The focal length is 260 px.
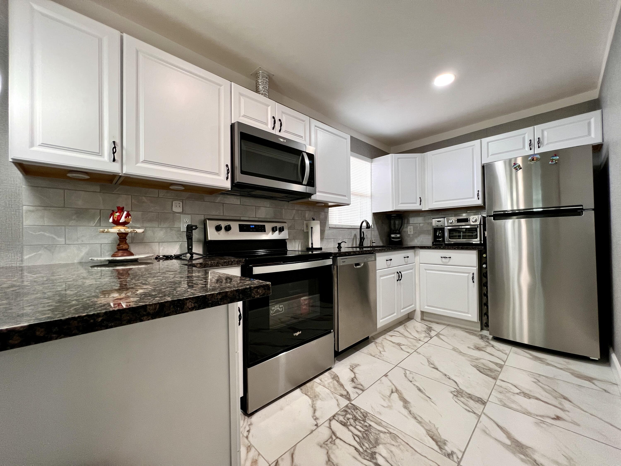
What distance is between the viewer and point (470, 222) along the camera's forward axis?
3037mm

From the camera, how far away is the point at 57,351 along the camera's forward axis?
0.47m

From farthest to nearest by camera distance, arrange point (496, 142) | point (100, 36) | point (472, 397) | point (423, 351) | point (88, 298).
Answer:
point (496, 142)
point (423, 351)
point (472, 397)
point (100, 36)
point (88, 298)

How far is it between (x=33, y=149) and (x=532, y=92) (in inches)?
152

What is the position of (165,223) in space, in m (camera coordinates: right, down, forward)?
(-1.01, -0.07, 1.82)

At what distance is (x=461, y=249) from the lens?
2.88 metres

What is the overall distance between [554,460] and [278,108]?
2675 mm

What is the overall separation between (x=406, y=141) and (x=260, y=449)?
399cm

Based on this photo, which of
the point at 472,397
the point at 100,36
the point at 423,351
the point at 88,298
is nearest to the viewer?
the point at 88,298

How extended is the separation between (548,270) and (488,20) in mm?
2038

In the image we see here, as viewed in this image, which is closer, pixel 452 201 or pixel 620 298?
pixel 620 298

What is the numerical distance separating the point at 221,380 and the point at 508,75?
312 cm

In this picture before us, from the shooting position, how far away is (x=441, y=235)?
332 centimetres

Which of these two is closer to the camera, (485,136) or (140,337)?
(140,337)

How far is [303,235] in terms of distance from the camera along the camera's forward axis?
9.01 feet

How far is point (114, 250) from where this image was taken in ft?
5.21

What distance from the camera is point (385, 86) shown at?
247 cm

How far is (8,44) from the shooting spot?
4.01 feet

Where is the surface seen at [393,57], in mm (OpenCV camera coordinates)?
(659, -1400, 2074)

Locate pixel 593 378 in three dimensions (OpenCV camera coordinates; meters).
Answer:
(2.04, 1.05, 1.88)

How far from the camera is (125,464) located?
20.9 inches

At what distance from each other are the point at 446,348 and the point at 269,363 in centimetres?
173

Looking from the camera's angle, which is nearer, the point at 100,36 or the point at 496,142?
the point at 100,36
